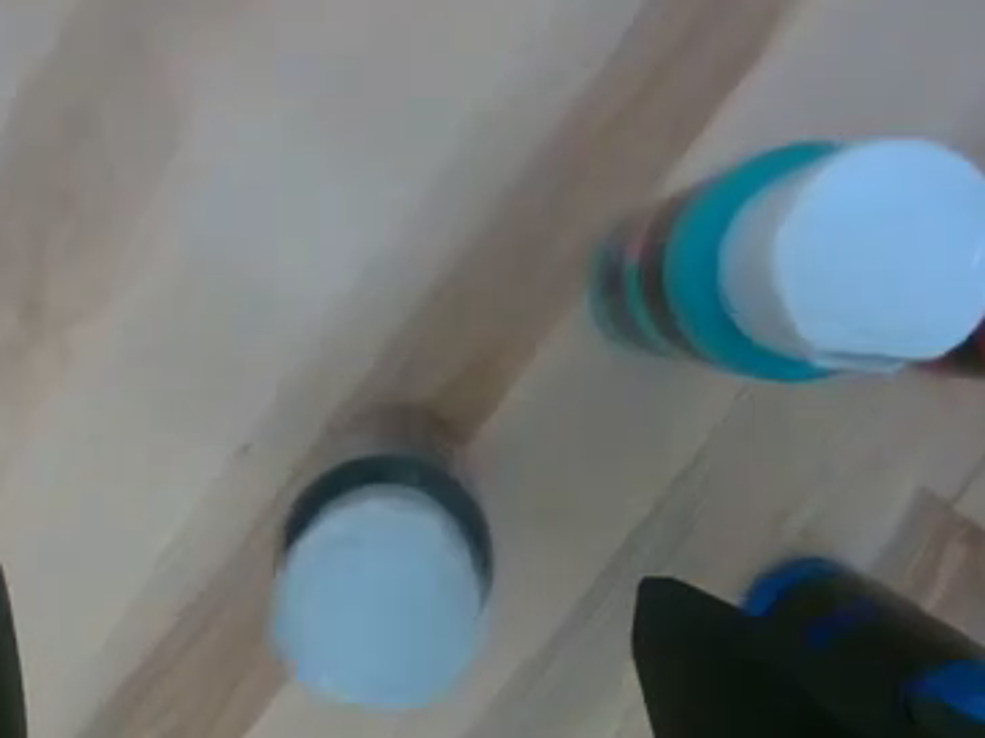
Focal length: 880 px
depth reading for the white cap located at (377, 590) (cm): 11
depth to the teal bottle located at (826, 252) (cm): 10
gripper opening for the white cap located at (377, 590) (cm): 3
